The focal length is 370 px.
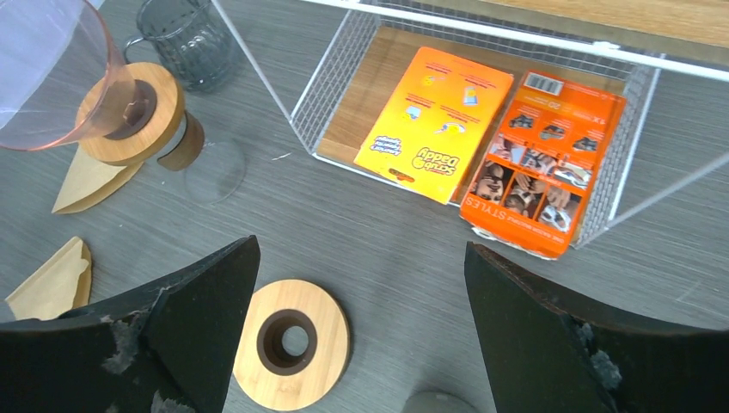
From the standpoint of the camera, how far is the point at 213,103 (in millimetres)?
494

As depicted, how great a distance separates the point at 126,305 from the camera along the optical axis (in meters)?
0.081

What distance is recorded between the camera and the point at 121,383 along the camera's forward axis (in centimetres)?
6.8

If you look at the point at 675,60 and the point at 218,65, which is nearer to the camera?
the point at 675,60

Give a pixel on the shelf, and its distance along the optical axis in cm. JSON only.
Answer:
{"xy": [354, 110], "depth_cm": 43.8}

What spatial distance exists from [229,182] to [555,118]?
14.52 inches

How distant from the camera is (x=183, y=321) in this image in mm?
91

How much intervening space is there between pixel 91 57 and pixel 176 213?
0.773 ft

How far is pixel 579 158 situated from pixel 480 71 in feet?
0.422

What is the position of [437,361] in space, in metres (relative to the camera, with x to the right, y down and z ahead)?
(0.067, 0.146, 0.351)

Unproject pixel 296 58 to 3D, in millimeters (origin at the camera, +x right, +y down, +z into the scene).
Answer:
(-94, -197, 492)

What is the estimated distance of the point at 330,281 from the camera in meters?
0.393

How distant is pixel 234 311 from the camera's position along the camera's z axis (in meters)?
0.125

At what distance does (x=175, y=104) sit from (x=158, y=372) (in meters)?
0.291

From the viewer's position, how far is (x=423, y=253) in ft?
1.264

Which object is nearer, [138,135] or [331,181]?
[138,135]

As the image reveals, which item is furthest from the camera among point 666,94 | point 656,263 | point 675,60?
point 666,94

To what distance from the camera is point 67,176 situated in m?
0.491
